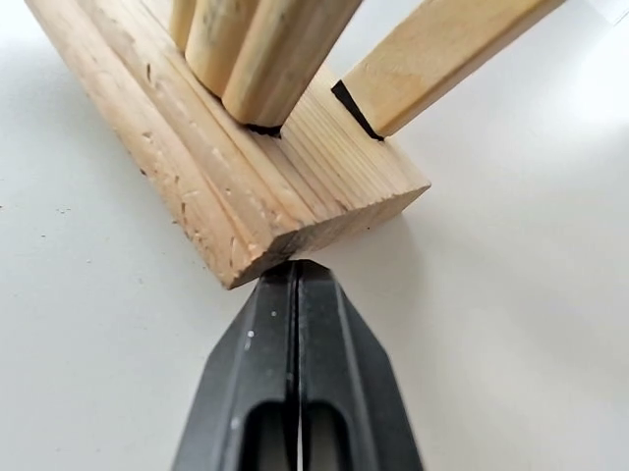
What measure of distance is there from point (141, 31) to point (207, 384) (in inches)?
3.76

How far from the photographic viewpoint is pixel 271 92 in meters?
0.075

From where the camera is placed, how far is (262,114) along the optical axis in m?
0.078

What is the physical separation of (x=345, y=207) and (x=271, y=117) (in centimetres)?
3.2

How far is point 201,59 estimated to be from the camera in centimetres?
7.8

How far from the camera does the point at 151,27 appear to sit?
8.6 cm

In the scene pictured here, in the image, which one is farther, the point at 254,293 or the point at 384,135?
the point at 384,135

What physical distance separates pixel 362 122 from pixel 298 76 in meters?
0.077

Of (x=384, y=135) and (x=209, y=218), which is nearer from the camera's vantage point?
(x=209, y=218)

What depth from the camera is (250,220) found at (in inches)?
2.78

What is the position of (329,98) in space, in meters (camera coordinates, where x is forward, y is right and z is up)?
(0.138, 0.009, 0.071)

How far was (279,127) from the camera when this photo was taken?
0.086 metres

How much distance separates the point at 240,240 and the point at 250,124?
0.034m

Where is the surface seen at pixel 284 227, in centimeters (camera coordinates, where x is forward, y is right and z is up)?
(7.1, -0.6, 0.6)

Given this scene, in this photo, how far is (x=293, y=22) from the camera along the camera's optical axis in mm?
65

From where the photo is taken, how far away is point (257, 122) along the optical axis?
0.081 m

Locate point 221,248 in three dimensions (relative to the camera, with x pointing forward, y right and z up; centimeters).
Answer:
(7.7, -2.3, 0.1)

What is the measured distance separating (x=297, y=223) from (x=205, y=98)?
0.043 metres

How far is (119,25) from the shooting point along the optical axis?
8.2 cm

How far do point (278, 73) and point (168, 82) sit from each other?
0.031 m
